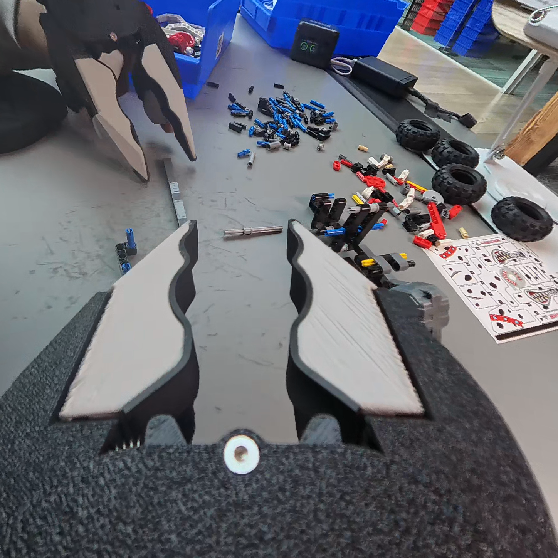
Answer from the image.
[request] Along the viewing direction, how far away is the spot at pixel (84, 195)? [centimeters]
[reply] I'd say 24.0 centimeters.
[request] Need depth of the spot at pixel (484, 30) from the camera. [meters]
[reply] Maybe 3.861 meters.
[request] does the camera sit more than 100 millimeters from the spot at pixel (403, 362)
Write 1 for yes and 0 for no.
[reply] 0
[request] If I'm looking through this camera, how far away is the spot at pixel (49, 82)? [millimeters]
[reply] The spot at pixel (49, 82) sits about 313 millimeters away.
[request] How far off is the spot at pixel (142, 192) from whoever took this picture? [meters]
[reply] 0.261 meters, roughly.
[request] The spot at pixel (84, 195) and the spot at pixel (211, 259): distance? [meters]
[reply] I'd say 0.123 meters.
